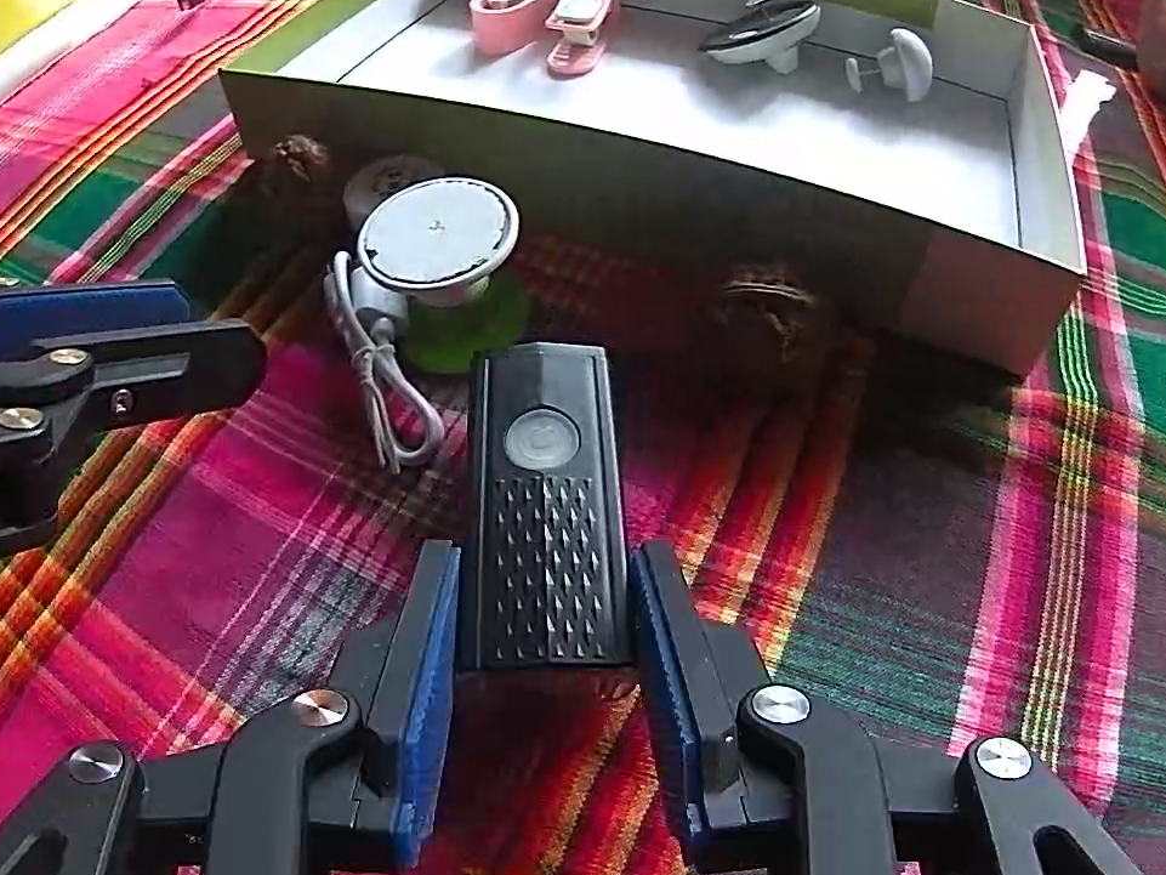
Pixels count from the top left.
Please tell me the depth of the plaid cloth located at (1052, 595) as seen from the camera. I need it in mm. 122 mm
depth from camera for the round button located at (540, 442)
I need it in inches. 4.9 in
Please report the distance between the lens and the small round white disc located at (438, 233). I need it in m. 0.151 m
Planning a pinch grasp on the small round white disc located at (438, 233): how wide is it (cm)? 3.4 cm
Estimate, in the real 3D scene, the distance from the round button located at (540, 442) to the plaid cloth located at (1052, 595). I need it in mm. 110 mm
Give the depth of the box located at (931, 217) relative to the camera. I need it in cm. 13.8 cm
